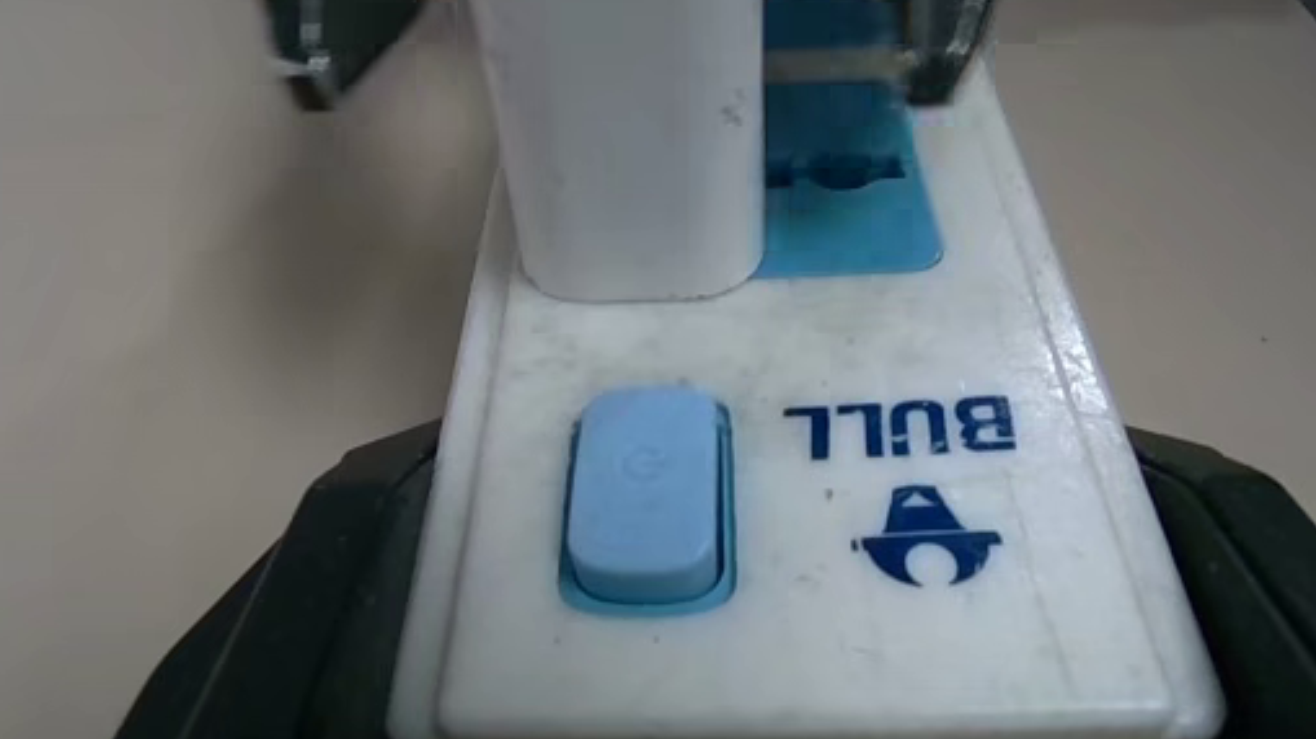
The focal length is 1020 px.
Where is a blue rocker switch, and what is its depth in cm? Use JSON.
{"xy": [650, 505], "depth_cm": 7.5}
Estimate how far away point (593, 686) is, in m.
0.069
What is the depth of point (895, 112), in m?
0.111
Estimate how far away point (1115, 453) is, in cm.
7.9
